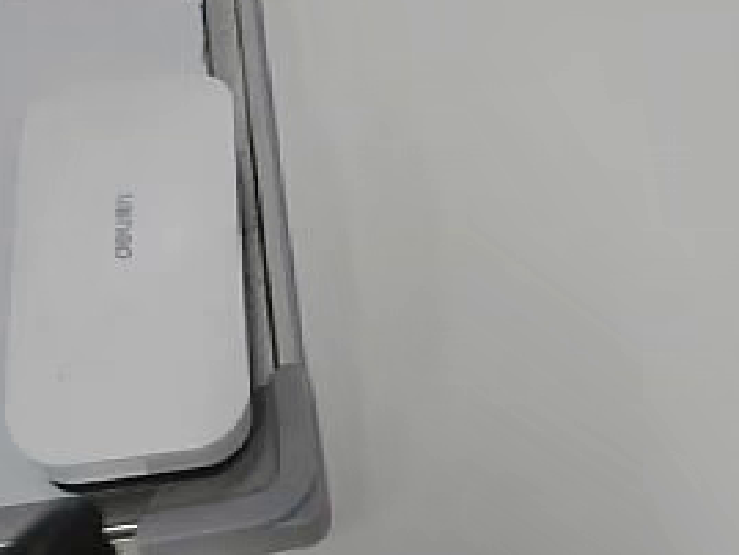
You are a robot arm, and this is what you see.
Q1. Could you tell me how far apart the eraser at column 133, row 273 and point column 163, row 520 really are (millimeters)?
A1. Around 68mm, point to point.

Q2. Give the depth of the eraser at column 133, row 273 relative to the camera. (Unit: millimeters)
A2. 367mm or so.

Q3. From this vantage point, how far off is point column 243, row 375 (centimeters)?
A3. About 34.5cm from the camera.

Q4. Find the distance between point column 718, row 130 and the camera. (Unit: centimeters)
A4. Depth: 43.6cm.

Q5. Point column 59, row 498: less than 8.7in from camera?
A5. nope

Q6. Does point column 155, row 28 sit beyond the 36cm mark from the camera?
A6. yep

